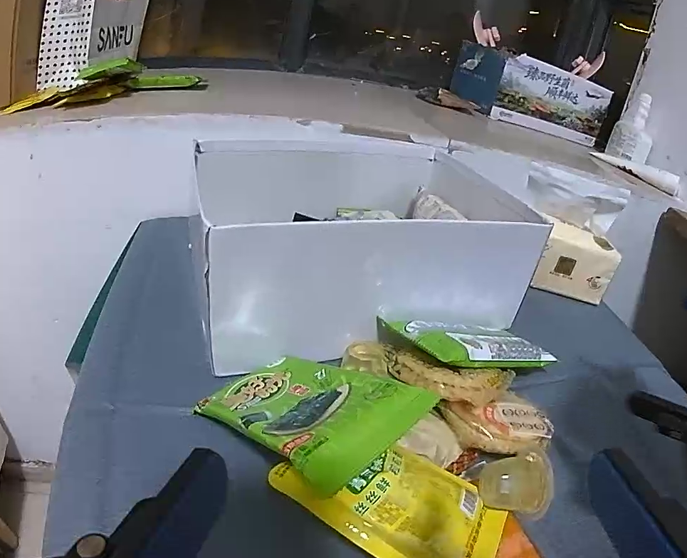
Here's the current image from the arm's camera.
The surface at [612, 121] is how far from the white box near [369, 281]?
92.8 cm
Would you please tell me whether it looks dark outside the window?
Yes, it looks dark.
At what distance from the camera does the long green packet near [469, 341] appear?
30.2 cm
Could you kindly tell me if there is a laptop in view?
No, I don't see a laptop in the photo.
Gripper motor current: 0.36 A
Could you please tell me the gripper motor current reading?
It is 0.36 A.
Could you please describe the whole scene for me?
An open white box stands on a table with a grey covering, with a pile of packaged snacks in front of it. Behind the table is a window ledge holding more packets, a bag and some boxes. Two dark gripper tips show at the bottom of the view.
